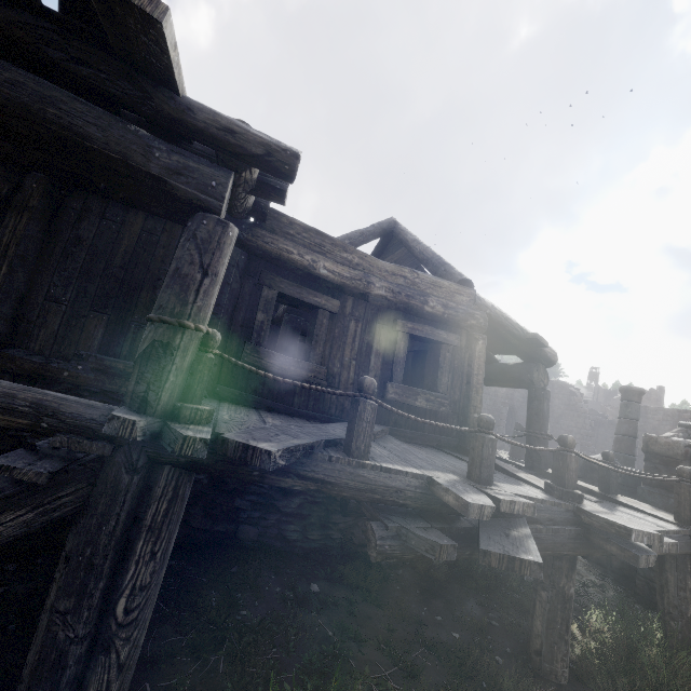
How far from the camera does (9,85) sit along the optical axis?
8.25 feet

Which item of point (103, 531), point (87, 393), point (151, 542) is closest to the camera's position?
point (103, 531)

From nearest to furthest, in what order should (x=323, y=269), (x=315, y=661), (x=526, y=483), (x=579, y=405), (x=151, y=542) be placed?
(x=151, y=542), (x=315, y=661), (x=526, y=483), (x=323, y=269), (x=579, y=405)

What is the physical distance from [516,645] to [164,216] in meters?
7.39

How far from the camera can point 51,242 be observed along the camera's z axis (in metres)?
4.40

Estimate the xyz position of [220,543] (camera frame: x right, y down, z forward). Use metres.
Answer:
(-1.72, 2.73, 4.75)

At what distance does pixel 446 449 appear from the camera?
6008 millimetres

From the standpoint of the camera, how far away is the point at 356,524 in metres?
5.53

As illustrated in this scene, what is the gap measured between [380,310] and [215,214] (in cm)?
349

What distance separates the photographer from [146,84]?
2764 mm

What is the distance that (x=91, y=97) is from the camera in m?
3.18

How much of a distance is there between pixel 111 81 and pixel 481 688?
21.4 feet

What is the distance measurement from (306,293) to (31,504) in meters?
4.03

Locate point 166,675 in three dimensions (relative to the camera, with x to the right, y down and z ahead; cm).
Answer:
(-150, 277, 291)

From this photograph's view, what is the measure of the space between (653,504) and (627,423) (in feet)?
14.1

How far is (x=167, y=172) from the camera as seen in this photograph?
2898 millimetres

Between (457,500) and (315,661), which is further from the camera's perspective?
(315,661)

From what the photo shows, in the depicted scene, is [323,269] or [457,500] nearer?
[457,500]

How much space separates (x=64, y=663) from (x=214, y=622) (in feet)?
4.89

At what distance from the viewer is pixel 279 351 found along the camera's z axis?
9430 mm

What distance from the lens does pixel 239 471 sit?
9.14 feet

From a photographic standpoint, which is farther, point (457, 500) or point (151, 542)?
point (457, 500)

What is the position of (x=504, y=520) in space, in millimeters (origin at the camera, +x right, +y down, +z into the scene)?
(1670, 1840, 3623)
